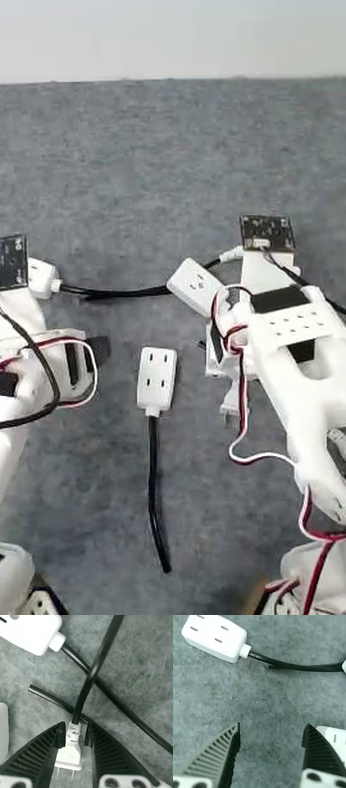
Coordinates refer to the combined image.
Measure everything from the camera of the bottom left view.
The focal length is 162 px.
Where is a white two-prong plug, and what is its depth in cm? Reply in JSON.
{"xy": [68, 754], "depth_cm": 13.1}
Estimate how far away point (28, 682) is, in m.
0.13
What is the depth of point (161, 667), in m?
0.12
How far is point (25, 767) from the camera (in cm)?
8.4
